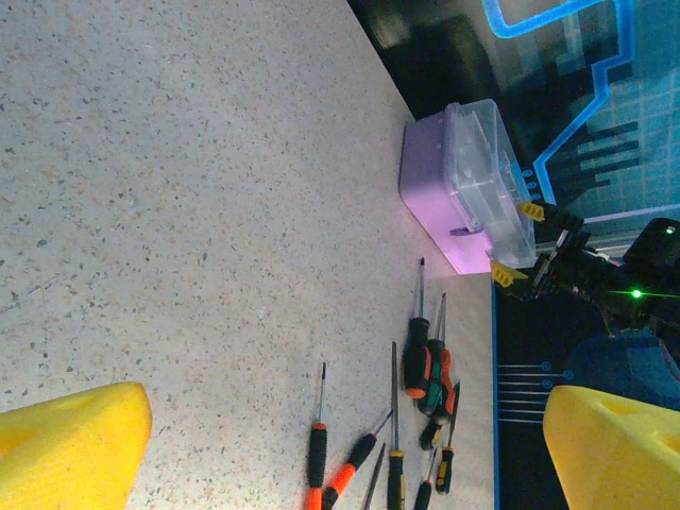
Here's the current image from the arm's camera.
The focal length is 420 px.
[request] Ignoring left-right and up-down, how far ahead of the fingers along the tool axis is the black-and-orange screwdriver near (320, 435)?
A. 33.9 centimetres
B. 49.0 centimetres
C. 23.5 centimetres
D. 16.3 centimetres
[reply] D
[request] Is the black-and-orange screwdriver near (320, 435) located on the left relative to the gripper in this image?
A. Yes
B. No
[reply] A
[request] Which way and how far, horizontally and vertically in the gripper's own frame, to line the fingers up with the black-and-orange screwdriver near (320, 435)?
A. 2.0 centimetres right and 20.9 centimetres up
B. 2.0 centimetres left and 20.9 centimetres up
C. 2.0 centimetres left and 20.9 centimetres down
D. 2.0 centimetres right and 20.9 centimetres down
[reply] C
